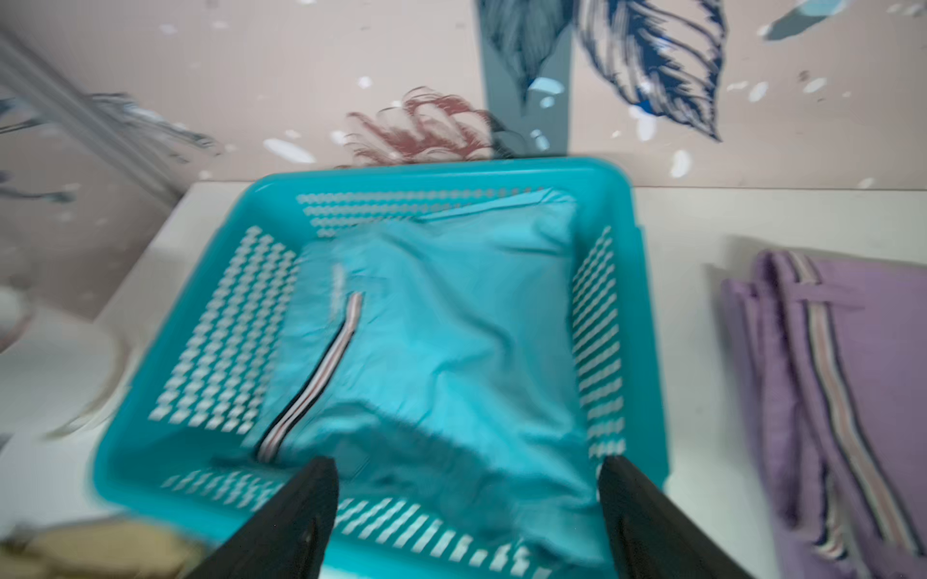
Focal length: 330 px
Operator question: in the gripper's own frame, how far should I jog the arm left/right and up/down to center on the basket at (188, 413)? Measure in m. 0.209 metres to the left and 0.101 metres down
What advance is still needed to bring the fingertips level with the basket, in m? 0.115 metres
